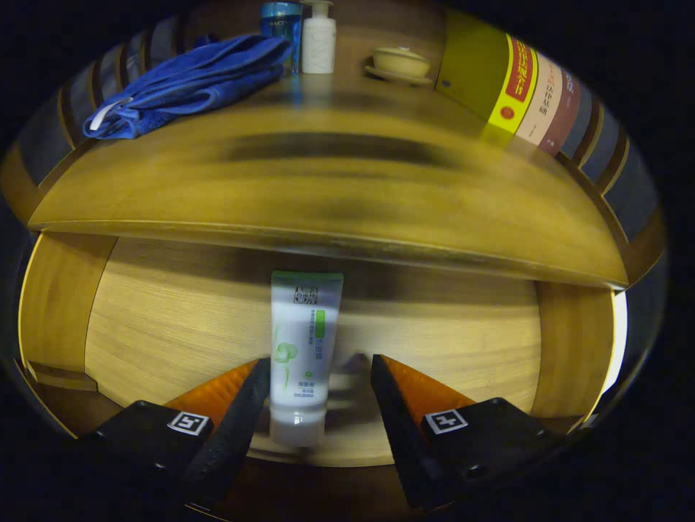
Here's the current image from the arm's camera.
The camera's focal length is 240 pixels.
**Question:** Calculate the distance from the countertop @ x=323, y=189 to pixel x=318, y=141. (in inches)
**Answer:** about 1.6 inches

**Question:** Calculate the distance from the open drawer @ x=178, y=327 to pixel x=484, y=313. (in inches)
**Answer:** about 10.3 inches

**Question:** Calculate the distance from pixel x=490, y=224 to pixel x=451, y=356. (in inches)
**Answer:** about 5.4 inches

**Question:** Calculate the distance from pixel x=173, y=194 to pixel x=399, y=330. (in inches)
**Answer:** about 6.8 inches

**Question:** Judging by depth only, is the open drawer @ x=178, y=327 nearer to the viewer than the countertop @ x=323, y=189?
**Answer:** nope

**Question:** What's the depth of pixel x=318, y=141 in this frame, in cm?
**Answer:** about 9.7 centimeters

